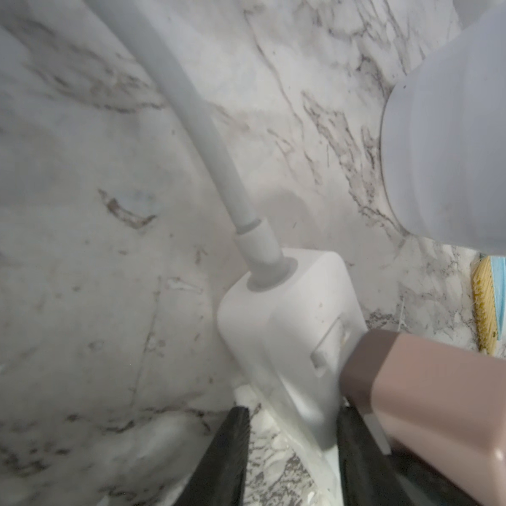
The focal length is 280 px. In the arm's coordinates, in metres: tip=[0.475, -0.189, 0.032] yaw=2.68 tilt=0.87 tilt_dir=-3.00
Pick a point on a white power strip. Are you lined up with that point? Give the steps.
White power strip: pixel (287, 333)
Where the gripper would land if lowered vertically: (288, 418)
Offset right in the image ≈ -0.013 m
Offset up in the image ≈ 0.031 m
Image right, in the arm's axes = (cos(yaw), sin(yaw)) = (cos(2.68), sin(2.68)) = (-0.895, 0.445)
Image up, in the arm's axes = (-sin(yaw), cos(yaw)) = (-0.445, -0.895)
Move = offset right × image right + offset up × image up = -0.013 × (-0.895, 0.445) + 0.031 × (-0.445, -0.895) = (-0.002, -0.034) m
New position = tip + move = (0.475, -0.189) + (-0.002, -0.034) = (0.473, -0.223) m
Length of the move = √((-0.002)² + (-0.034)²) = 0.034 m
Lined up (within 0.02 m)? 0.034 ≥ 0.02, so no
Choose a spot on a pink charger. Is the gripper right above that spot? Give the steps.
Pink charger: pixel (432, 394)
Where the gripper would land if lowered vertically: (288, 418)
Offset right in the image ≈ 0.013 m
Offset up in the image ≈ 0.017 m
Image right, in the arm's axes = (cos(yaw), sin(yaw)) = (cos(2.68), sin(2.68)) = (-0.895, 0.445)
Image up, in the arm's axes = (-sin(yaw), cos(yaw)) = (-0.445, -0.895)
Move = offset right × image right + offset up × image up = 0.013 × (-0.895, 0.445) + 0.017 × (-0.445, -0.895) = (-0.019, -0.009) m
New position = tip + move = (0.475, -0.189) + (-0.019, -0.009) = (0.456, -0.198) m
Length of the move = √((-0.019)² + (-0.009)²) = 0.021 m
Lined up (within 0.02 m)? 0.021 ≥ 0.02, so no
